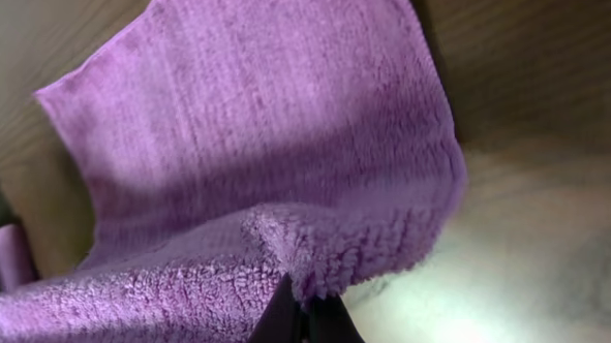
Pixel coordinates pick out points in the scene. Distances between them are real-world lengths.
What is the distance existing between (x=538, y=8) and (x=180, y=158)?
206 mm

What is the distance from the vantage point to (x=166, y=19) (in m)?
0.217

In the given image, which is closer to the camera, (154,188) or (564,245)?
(564,245)

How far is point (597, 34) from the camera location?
11.5cm

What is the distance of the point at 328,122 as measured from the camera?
0.167 meters

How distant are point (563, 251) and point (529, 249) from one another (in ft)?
0.036

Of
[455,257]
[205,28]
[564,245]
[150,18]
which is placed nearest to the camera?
[564,245]

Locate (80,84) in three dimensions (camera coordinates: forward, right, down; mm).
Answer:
(273, -186, -72)

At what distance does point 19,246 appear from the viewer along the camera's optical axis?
15.34 inches

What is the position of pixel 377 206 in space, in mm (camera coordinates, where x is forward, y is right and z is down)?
(149, 32, 15)

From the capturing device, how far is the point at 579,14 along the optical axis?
11.7 centimetres

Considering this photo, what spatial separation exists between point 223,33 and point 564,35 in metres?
0.162

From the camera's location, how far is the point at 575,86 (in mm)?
119

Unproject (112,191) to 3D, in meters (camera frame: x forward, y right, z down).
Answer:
(0.277, -0.161, 0.017)

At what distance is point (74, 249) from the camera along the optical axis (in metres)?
0.333

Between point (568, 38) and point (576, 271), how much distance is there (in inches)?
3.36

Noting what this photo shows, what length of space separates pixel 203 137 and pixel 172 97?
3.9cm

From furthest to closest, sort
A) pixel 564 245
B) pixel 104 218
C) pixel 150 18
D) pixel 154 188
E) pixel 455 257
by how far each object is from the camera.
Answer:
pixel 104 218
pixel 154 188
pixel 150 18
pixel 455 257
pixel 564 245

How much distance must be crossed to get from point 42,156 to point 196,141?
24.3 cm

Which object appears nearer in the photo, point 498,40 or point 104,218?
point 498,40

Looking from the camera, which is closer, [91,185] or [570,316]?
[570,316]

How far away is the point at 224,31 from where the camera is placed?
0.194 meters

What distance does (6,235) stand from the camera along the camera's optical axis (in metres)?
0.386
